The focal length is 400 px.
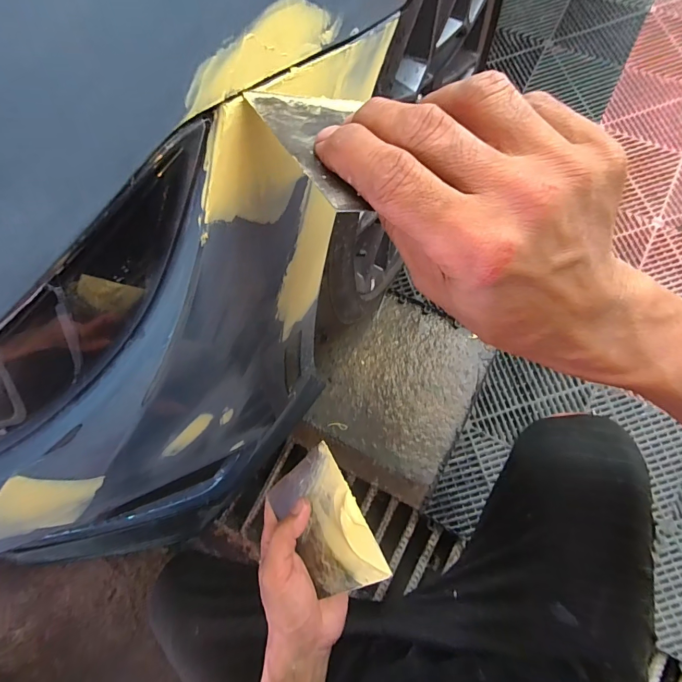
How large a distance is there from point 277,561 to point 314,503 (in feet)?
0.184

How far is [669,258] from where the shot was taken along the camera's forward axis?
0.865 meters

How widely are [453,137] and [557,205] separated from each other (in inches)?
1.76

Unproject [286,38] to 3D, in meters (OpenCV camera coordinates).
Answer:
(-0.028, -0.153, 0.201)

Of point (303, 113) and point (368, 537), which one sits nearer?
point (303, 113)

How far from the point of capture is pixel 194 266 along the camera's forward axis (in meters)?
0.231

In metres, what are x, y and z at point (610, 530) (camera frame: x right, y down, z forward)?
(0.231, 0.162, 0.341)

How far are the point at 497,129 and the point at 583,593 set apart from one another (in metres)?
0.403

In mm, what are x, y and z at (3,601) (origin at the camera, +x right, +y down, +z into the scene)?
(-703, 545, 830)

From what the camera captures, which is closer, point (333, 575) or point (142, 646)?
point (333, 575)

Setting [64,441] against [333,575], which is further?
[333,575]

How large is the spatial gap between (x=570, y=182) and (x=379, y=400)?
2.417 ft

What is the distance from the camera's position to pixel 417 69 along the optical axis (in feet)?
1.548

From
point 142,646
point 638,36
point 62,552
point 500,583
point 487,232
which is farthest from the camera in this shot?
point 638,36

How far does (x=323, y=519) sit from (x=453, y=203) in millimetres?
312

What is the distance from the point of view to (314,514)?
1.210 feet

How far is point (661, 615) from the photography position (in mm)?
717

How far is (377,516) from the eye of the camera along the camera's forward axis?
2.657 feet

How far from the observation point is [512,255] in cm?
14.2

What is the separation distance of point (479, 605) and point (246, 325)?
38.3cm

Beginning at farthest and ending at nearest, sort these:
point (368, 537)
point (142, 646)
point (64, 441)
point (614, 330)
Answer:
point (142, 646)
point (368, 537)
point (64, 441)
point (614, 330)

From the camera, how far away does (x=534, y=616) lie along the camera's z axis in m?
0.387

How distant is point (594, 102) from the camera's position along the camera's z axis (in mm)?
1000
